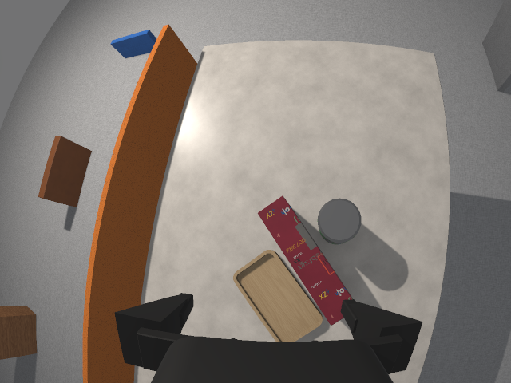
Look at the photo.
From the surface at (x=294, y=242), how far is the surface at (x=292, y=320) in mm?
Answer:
195 mm
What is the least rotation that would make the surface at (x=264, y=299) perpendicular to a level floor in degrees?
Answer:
90°
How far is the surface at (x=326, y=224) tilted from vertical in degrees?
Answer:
90°
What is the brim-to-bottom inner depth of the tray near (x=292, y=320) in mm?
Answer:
10 mm
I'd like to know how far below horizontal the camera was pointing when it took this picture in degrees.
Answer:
70°
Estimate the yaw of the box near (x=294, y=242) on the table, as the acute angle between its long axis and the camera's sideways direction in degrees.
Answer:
57°
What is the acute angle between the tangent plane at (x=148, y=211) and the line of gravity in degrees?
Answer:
0°
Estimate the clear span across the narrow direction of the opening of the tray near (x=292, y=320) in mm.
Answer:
93 mm
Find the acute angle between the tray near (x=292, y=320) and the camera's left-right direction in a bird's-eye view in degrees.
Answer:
54°
